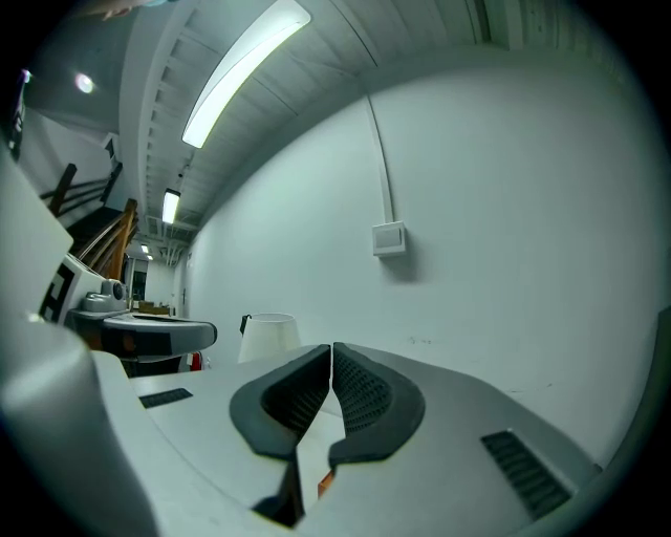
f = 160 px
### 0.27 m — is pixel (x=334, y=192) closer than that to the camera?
No

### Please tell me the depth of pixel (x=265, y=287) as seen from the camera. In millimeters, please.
782 mm

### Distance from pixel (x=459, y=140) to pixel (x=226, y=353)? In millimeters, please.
1778 mm

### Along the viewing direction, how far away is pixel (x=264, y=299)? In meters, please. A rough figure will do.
0.77 m

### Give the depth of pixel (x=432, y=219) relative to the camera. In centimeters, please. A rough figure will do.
39 cm

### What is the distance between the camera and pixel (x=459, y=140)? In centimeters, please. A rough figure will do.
35 cm

